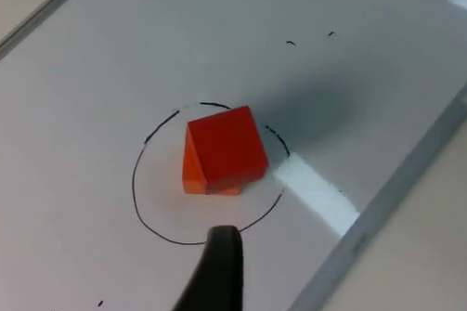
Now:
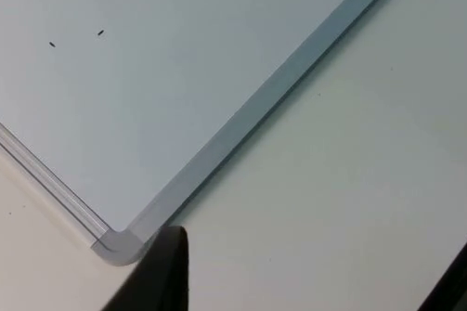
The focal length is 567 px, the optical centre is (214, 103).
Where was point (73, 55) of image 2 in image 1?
out of view
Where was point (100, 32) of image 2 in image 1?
[99, 304]
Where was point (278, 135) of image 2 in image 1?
out of view
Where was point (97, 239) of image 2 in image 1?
out of view
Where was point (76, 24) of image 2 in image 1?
[76, 292]
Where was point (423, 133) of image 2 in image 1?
out of view
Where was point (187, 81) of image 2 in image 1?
out of view
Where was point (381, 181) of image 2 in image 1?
out of view
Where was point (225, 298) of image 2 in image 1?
out of view
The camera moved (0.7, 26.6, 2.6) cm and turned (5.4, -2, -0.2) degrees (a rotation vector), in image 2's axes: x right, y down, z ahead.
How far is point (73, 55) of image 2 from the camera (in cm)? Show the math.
Same point in image 1: out of view, so can't triangulate
Depth by eye ≈ 43.4 cm
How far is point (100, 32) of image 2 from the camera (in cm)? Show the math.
Same point in image 1: (99, 304)
Lens distortion: small
Corrected for the turn = (99, 304) rotated by (-5.4, 2, 0.2) degrees = (115, 364)
Disparity in y = 364 - 32 = 332 px
Pixels from centre = 364 - 103 = 261 px
Depth = (focal length · move down - pixels from centre · move ahead) / disparity = (567 · 26.6 - 261 · 2.6) / 332 = (15082.2 - 678.6) / 332 = 14403.6 / 332 = 43.4 cm
